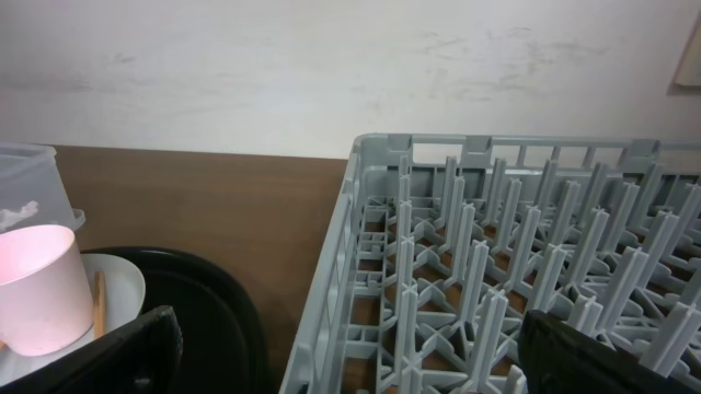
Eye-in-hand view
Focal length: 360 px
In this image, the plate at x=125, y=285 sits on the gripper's left.
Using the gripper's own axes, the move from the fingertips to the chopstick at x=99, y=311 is 21.7 cm left, 14.7 cm down and 16.3 cm forward.
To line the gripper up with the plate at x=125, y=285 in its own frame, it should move 21.9 cm left and 15.2 cm down.
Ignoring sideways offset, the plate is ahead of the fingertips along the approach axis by 20.4 cm.
